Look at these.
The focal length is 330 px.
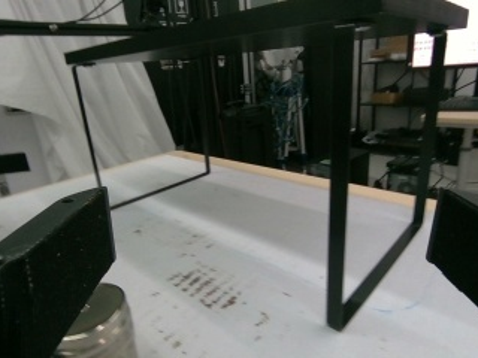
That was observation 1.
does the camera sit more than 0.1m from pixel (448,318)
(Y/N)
Y
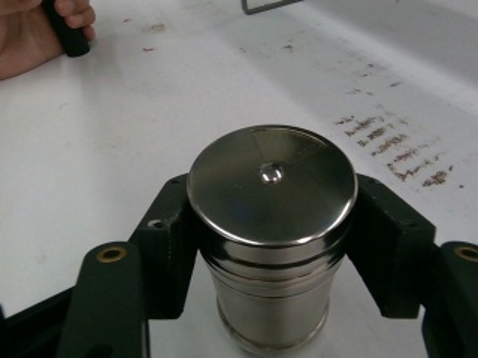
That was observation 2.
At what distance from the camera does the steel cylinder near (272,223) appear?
0.07m
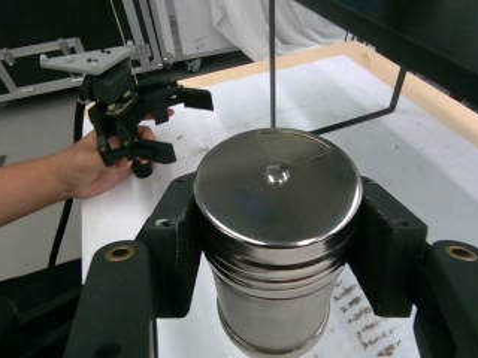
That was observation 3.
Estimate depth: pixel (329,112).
0.51m
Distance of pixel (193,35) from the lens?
1.86m
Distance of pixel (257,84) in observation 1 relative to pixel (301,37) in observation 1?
2.69m
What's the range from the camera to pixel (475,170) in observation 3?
0.40m
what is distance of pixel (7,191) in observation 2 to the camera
0.20m
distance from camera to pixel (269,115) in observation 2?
0.23m
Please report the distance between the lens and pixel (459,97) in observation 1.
1.38m
